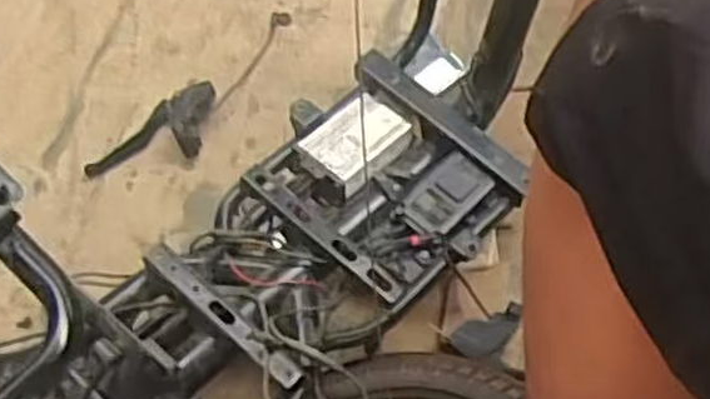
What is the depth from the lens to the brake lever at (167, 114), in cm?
99.5
